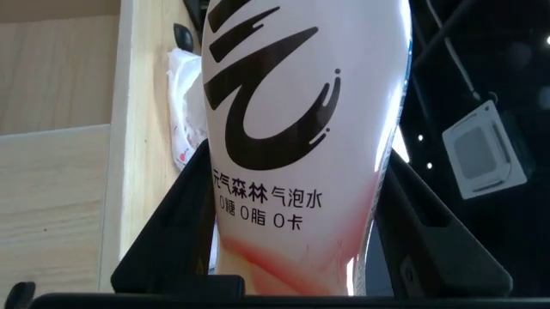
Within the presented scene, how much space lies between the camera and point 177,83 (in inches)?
20.12

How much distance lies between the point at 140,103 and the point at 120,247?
211 mm

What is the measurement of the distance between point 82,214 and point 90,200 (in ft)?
0.05

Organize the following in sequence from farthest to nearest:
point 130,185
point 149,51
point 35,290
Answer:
point 149,51, point 130,185, point 35,290

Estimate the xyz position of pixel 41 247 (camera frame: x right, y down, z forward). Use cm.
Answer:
(-22.7, 9.1, 27.4)

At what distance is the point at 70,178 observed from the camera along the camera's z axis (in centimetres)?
30.0

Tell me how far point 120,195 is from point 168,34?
0.43 metres

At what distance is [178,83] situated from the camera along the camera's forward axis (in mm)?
516

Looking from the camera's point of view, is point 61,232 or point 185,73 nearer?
point 61,232

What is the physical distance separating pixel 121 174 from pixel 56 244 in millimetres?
93

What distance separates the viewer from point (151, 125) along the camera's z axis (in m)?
0.44

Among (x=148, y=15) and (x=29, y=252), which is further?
(x=148, y=15)

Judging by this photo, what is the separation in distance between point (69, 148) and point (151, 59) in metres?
0.24

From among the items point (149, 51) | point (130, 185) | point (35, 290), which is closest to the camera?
point (35, 290)

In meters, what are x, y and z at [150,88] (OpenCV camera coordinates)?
(-0.202, -0.109, 0.462)

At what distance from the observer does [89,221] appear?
282 millimetres

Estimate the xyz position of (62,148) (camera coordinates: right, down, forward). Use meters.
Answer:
(-0.237, -0.007, 0.314)

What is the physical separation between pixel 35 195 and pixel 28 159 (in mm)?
46

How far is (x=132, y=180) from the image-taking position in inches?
14.06

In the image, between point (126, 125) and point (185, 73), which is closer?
point (126, 125)

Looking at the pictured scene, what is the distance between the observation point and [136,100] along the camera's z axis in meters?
0.40

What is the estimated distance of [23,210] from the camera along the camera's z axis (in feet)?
0.95

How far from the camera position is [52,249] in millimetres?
273
